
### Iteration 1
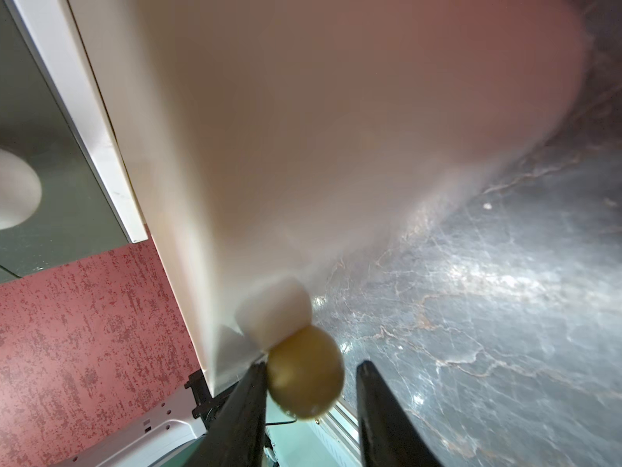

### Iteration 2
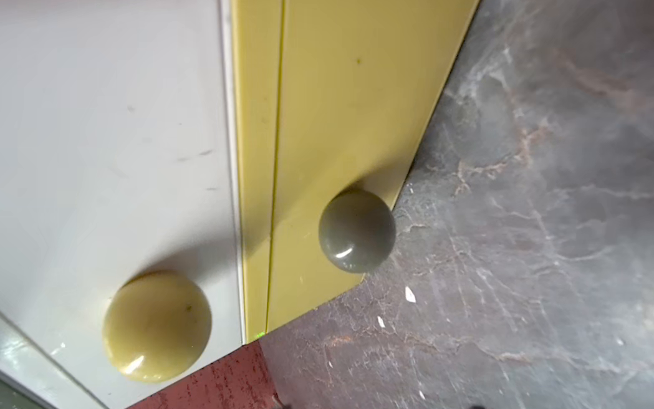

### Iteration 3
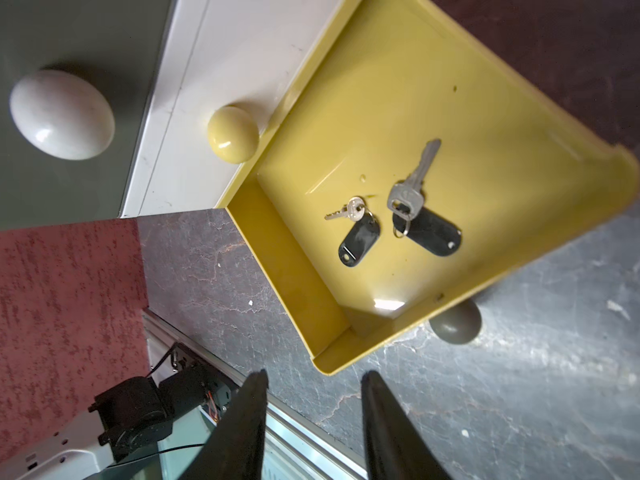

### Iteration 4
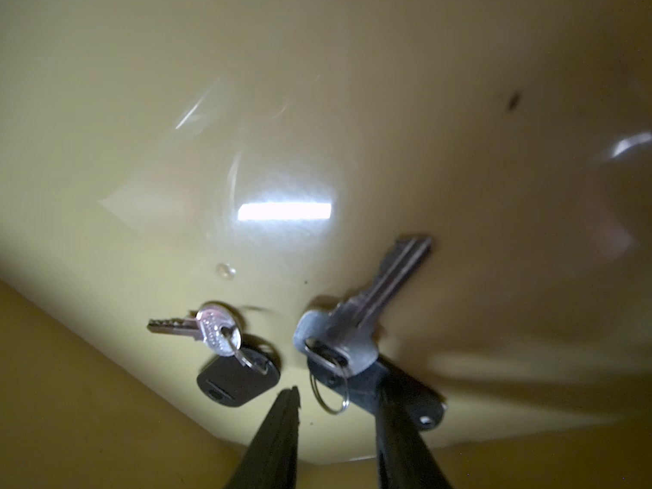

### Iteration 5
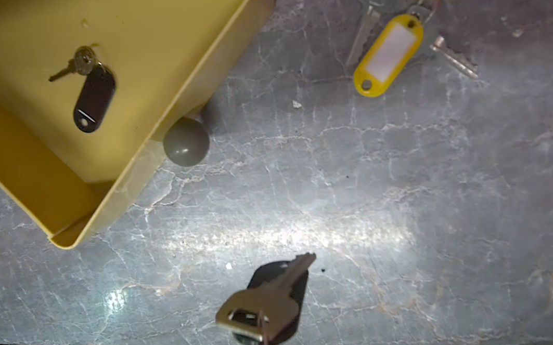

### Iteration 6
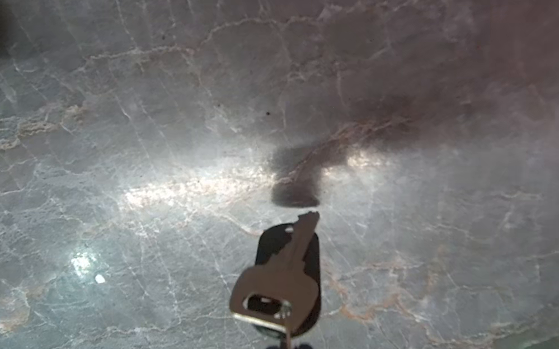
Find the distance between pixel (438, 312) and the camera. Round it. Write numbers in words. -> Seventeen centimetres
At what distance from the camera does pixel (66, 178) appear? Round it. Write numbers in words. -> Sixteen centimetres
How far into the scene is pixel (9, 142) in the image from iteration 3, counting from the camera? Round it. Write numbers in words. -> Eleven centimetres
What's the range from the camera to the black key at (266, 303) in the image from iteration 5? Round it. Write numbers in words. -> Eleven centimetres
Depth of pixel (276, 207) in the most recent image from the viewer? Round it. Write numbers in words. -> Fifteen centimetres
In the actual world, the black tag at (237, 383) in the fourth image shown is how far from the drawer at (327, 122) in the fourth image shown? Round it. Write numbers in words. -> Ten centimetres
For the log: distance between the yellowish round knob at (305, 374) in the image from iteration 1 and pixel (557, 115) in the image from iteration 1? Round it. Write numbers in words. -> Twelve centimetres
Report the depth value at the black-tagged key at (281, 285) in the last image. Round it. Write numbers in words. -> Eleven centimetres
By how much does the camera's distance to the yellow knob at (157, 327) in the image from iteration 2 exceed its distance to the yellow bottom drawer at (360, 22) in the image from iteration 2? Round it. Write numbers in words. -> Two centimetres
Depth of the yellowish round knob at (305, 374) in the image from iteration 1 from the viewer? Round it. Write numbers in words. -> Nine centimetres
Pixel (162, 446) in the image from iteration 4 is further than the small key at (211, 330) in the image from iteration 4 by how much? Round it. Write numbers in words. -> Three centimetres
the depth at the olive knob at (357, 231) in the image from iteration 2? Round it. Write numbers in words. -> Fourteen centimetres
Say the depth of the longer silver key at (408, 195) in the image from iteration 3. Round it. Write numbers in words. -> Twenty centimetres
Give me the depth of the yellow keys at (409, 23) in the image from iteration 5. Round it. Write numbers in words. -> Twenty centimetres
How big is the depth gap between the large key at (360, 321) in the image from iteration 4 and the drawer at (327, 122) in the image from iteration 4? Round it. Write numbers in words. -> Two centimetres
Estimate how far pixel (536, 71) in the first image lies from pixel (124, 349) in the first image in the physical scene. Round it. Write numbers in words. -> Eighty-three centimetres
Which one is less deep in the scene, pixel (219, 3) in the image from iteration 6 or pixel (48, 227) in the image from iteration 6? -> Pixel (219, 3) in the image from iteration 6
